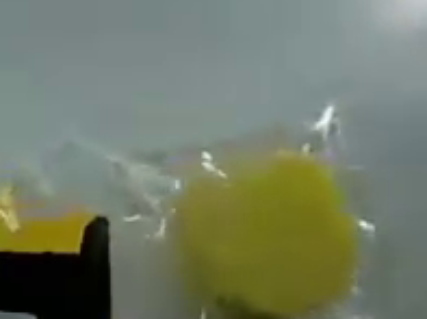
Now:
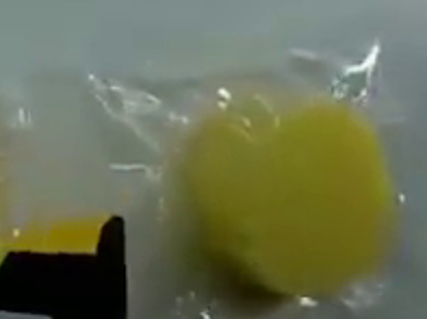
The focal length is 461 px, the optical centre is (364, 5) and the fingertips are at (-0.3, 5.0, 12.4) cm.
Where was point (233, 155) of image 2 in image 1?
[215, 203]
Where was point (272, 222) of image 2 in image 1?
[257, 253]
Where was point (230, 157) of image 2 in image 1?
[213, 205]
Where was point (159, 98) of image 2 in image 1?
[154, 165]
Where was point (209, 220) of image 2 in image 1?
[202, 260]
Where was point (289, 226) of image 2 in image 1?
[272, 256]
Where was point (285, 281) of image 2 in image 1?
[269, 305]
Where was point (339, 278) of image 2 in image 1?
[323, 301]
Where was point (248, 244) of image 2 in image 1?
[236, 277]
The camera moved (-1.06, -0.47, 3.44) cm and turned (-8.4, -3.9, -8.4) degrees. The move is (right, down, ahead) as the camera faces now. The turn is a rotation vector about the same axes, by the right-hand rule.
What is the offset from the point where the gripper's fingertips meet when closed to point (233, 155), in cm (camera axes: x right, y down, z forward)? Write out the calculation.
Match in image 1: (215, 203)
Lens distortion: too large to triangulate
Estimated depth ≈ 14.1 cm
Right of the camera ≈ -4.3 cm
Down from the camera ≈ 4.9 cm
Offset = (right, down, depth) − fingertips = (-4.3, 4.9, 14.1) − (-0.3, 5.0, 12.4) = (-4.0, -0.1, 1.7) cm
Would the fingertips close on that exact spot? no
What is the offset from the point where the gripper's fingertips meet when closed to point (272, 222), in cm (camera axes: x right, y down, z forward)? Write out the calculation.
Match in image 1: (257, 253)
Lens distortion: too large to triangulate
Estimated depth ≈ 13.9 cm
Right of the camera ≈ -3.1 cm
Down from the camera ≈ 7.2 cm
Offset = (right, down, depth) − fingertips = (-3.1, 7.2, 13.9) − (-0.3, 5.0, 12.4) = (-2.8, 2.2, 1.5) cm
Would the fingertips close on that exact spot? no
